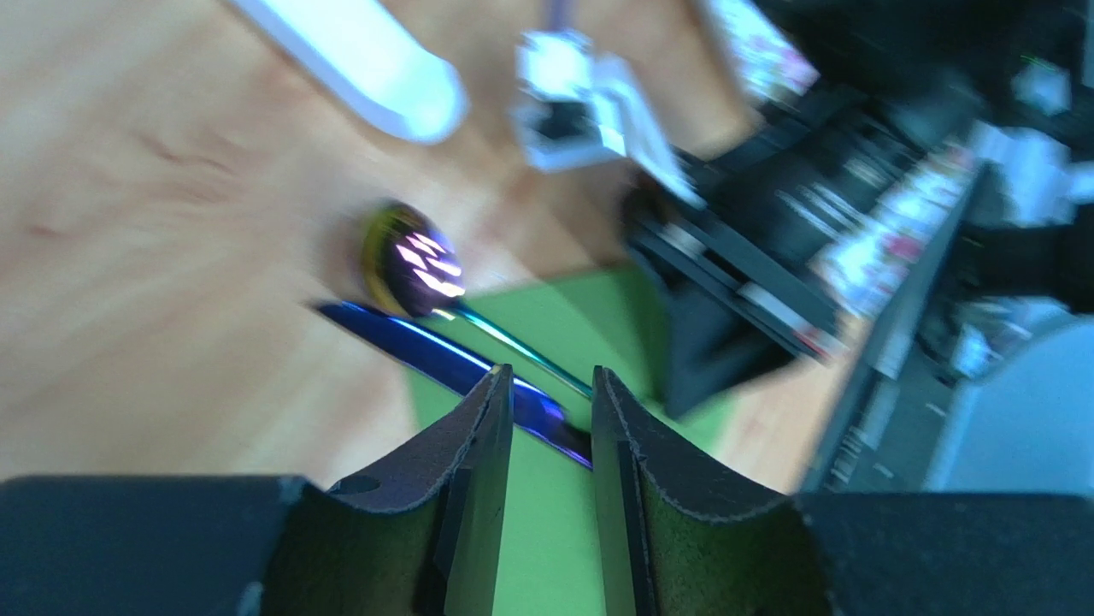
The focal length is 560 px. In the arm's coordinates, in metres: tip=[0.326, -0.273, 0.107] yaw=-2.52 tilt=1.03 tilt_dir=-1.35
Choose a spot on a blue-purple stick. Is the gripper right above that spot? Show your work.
Blue-purple stick: pixel (437, 360)
Where the gripper would land: (428, 365)
Offset right in the image ~ 0.004 m
Offset up in the image ~ 0.002 m
Image right, in the arm's axes = (cos(yaw), sin(yaw)) = (cos(-2.52), sin(-2.52)) = (-0.813, -0.582)
Image up, in the arm's axes = (-sin(yaw), cos(yaw)) = (0.582, -0.813)
Move = offset right * image right + offset up * image up = 0.004 * (-0.813, -0.582) + 0.002 * (0.582, -0.813) = (-0.002, -0.004) m
New position = tip + move = (0.326, -0.273) + (-0.002, -0.004) = (0.324, -0.277) m
Distance to move = sqrt((-0.002)**2 + (-0.004)**2) = 0.004 m
Lined up (within 0.02 m)? 0.004 < 0.02, so yes
